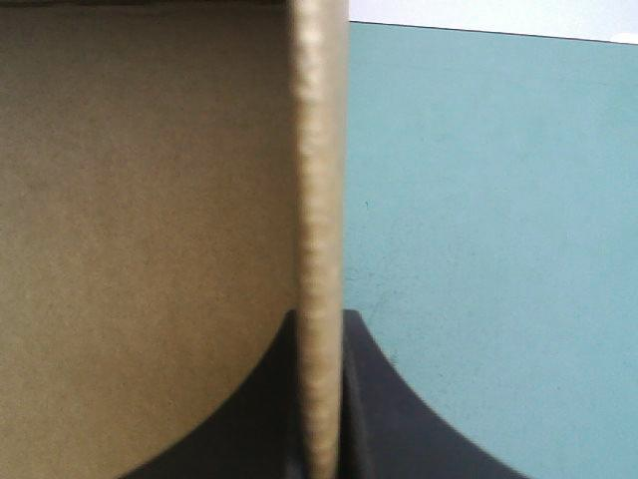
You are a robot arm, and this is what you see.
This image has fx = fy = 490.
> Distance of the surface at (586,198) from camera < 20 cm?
No.
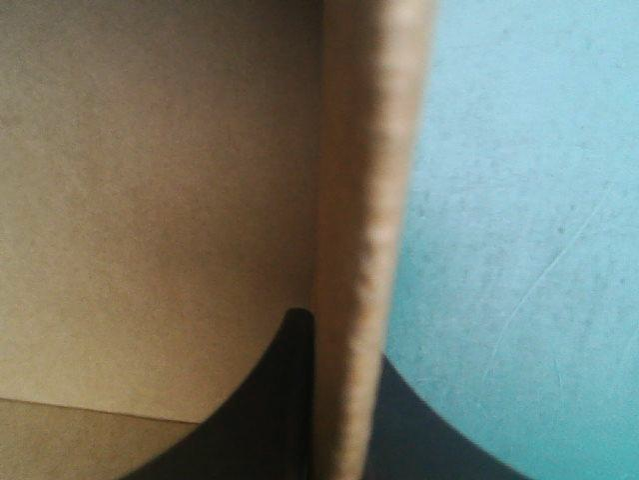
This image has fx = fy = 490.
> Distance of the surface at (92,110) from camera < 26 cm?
Yes.
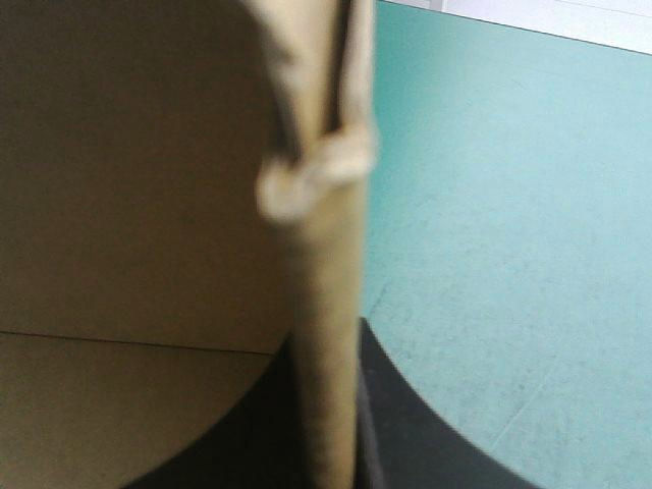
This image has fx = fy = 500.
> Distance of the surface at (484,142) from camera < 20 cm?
No.
